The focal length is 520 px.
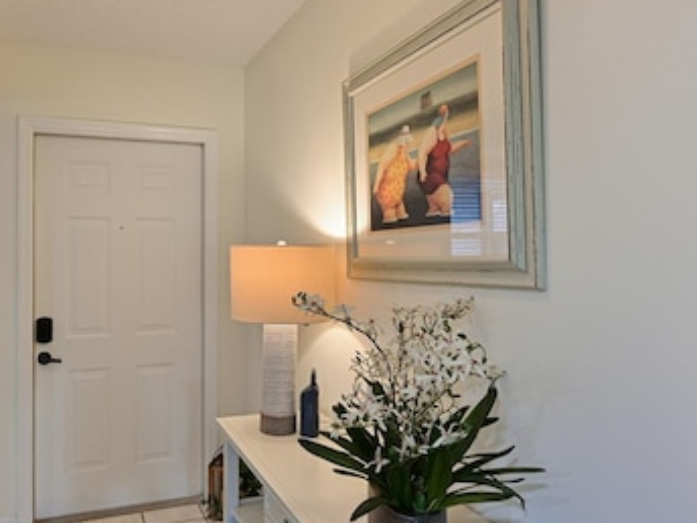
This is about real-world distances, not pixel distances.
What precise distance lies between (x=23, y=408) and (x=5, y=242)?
82 centimetres

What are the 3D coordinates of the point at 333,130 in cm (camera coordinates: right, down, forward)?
(-7, -49, 197)

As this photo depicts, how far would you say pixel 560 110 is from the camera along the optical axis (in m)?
1.16

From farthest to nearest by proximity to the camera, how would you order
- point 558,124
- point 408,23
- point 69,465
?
1. point 69,465
2. point 408,23
3. point 558,124

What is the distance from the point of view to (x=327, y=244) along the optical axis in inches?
79.7

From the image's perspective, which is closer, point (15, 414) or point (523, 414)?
point (523, 414)

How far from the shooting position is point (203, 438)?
282cm

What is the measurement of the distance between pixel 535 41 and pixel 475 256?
0.48 m

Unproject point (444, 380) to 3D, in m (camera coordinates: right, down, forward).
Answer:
(0.16, 0.21, 0.99)

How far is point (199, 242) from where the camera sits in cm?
281

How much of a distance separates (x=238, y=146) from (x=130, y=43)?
30.5 inches

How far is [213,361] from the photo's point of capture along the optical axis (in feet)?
9.21

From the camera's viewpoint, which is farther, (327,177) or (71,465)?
(71,465)

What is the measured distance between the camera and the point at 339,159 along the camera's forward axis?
194 cm

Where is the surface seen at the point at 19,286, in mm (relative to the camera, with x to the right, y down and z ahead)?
(-1617, 126, 2315)

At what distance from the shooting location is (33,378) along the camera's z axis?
7.87 ft

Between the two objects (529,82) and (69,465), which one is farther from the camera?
(69,465)

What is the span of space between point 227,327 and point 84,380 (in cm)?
81

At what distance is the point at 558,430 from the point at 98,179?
2.34 m

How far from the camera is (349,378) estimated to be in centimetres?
186

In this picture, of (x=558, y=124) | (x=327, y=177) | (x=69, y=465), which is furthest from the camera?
(x=69, y=465)

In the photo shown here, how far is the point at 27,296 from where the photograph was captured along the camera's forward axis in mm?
2337

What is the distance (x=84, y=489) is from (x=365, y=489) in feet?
6.25
